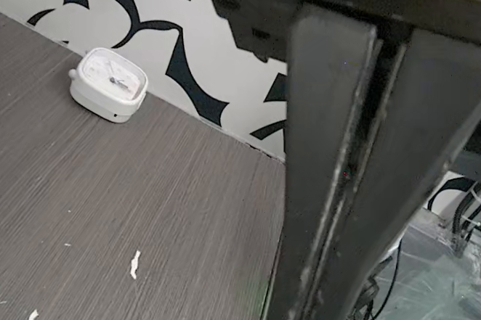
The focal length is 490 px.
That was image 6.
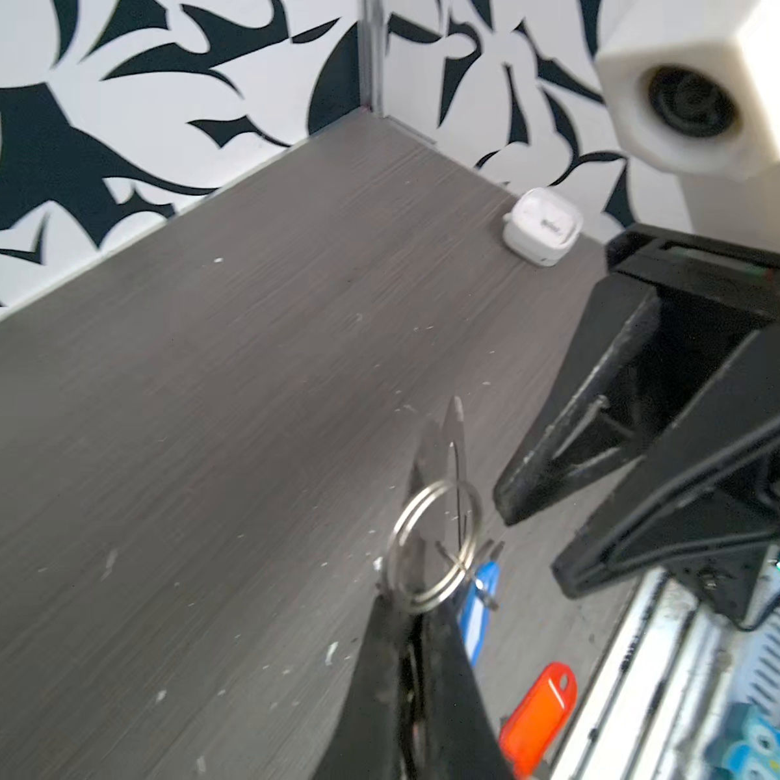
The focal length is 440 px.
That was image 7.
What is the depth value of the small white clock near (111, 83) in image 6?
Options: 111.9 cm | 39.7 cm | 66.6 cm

66.6 cm

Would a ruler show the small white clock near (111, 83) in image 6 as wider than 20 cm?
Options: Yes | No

No

